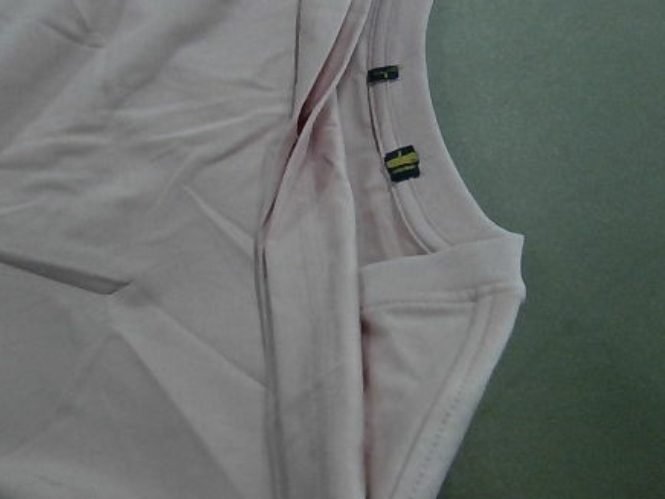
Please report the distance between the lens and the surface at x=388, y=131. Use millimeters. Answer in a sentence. The depth is 284 millimeters.
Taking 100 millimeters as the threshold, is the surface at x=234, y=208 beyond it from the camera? Yes
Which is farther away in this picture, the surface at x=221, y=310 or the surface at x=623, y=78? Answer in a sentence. The surface at x=623, y=78 sits farther back.
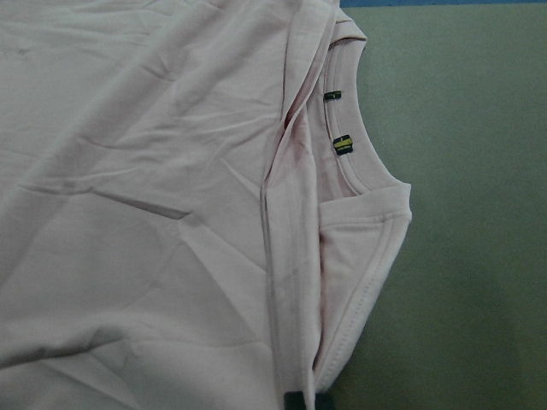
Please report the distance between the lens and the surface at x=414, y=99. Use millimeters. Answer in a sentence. The depth is 293 millimeters.
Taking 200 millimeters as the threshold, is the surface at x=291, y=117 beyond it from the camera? Yes
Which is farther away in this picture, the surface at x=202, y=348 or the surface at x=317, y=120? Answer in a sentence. The surface at x=317, y=120 sits farther back.
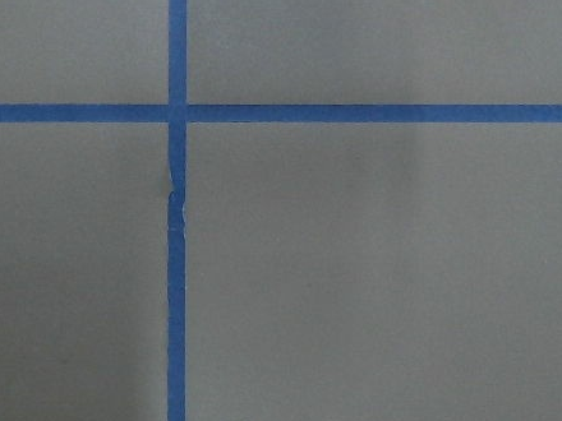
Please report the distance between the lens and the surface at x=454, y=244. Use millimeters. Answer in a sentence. The depth is 343 millimeters.
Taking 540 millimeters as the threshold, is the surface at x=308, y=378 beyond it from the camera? No
